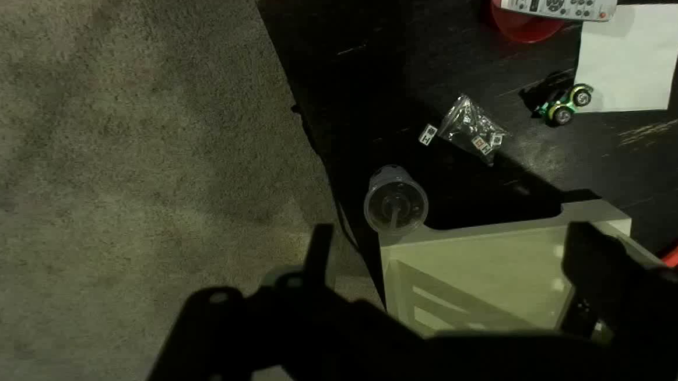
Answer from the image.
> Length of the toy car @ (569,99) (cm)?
7.7
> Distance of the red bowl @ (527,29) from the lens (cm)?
65.7
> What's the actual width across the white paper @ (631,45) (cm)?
16.4
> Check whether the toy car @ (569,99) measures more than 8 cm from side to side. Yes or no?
no
